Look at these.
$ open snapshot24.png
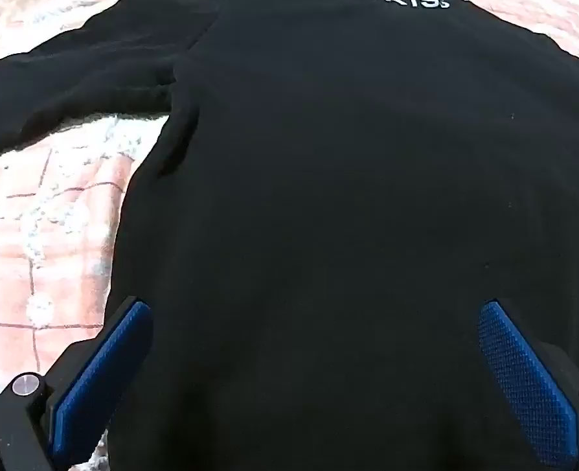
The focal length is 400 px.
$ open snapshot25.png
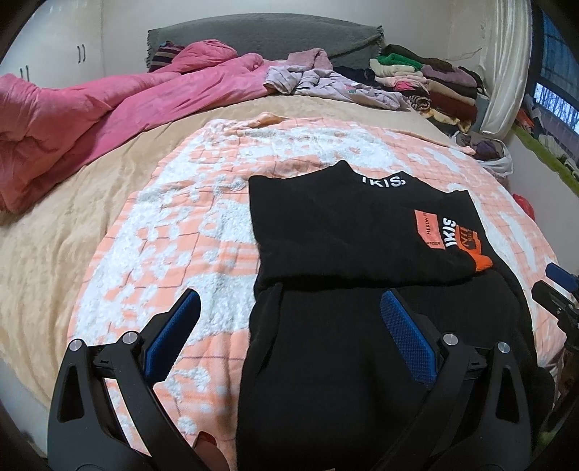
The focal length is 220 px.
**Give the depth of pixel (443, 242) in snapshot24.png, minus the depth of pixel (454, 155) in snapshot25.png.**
-14.4 in.

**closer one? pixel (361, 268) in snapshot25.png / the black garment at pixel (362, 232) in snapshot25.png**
Pixel (361, 268) in snapshot25.png.

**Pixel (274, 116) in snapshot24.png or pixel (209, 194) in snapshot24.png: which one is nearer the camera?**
Pixel (209, 194) in snapshot24.png.

